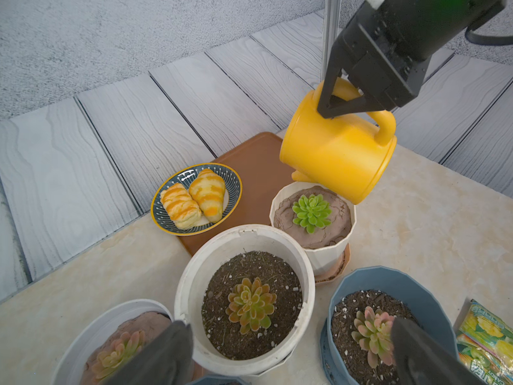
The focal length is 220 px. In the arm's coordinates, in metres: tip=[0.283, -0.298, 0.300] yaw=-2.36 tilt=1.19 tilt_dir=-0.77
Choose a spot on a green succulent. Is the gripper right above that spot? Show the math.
Green succulent: at (312, 212)
Spot straight below the gripper: (292, 381)
Offset right in the picture ≈ 0.037 m
Offset up in the picture ≈ 0.183 m
Picture right, in the arm's axes = (cos(yaw), sin(yaw)) = (cos(-2.36), sin(-2.36)) = (-0.710, -0.704)
Picture up, in the arm's axes = (-sin(yaw), cos(yaw)) = (0.704, -0.710)
Move = offset right × picture right + offset up × picture up = 0.037 × (-0.710, -0.704) + 0.183 × (0.704, -0.710) = (0.103, -0.156) m
Target = tip + move = (0.283, -0.298) + (0.103, -0.156) = (0.386, -0.454) m
Length of the move = √(0.103² + (-0.156)²) = 0.187 m
Lined up (within 0.02 m)? 0.187 ≥ 0.02, so no
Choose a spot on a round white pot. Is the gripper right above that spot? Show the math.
Round white pot: at (189, 277)
Spot straight below the gripper: (292, 381)
Offset right in the picture ≈ -0.126 m
Offset up in the picture ≈ 0.089 m
Picture right, in the arm's axes = (cos(yaw), sin(yaw)) = (cos(-2.36), sin(-2.36)) = (-0.710, -0.704)
Picture up, in the arm's axes = (-sin(yaw), cos(yaw)) = (0.704, -0.710)
Move = offset right × picture right + offset up × picture up = -0.126 × (-0.710, -0.704) + 0.089 × (0.704, -0.710) = (0.152, 0.026) m
Target = tip + move = (0.283, -0.298) + (0.152, 0.026) = (0.435, -0.272) m
Length of the move = √(0.152² + 0.026²) = 0.154 m
Lined up (within 0.02 m)? 0.154 ≥ 0.02, so no
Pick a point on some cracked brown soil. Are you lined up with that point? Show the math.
Cracked brown soil: at (332, 229)
Spot straight below the gripper: (292, 381)
Offset right in the picture ≈ 0.069 m
Offset up in the picture ≈ 0.166 m
Picture right, in the arm's axes = (cos(yaw), sin(yaw)) = (cos(-2.36), sin(-2.36)) = (-0.710, -0.704)
Picture up, in the arm's axes = (-sin(yaw), cos(yaw)) = (0.704, -0.710)
Move = offset right × picture right + offset up × picture up = 0.069 × (-0.710, -0.704) + 0.166 × (0.704, -0.710) = (0.068, -0.166) m
Target = tip + move = (0.283, -0.298) + (0.068, -0.166) = (0.351, -0.464) m
Length of the move = √(0.068² + (-0.166)²) = 0.179 m
Lined up (within 0.02 m)? 0.179 ≥ 0.02, so no
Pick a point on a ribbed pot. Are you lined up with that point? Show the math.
Ribbed pot: at (322, 263)
Spot straight below the gripper: (292, 381)
Offset right in the picture ≈ 0.050 m
Offset up in the picture ≈ 0.127 m
Picture right, in the arm's axes = (cos(yaw), sin(yaw)) = (cos(-2.36), sin(-2.36)) = (-0.710, -0.704)
Picture up, in the arm's axes = (-sin(yaw), cos(yaw)) = (0.704, -0.710)
Move = offset right × picture right + offset up × picture up = 0.050 × (-0.710, -0.704) + 0.127 × (0.704, -0.710) = (0.054, -0.125) m
Target = tip + move = (0.283, -0.298) + (0.054, -0.125) = (0.337, -0.423) m
Length of the move = √(0.054² + (-0.125)²) = 0.136 m
Lined up (within 0.02 m)? 0.136 ≥ 0.02, so no
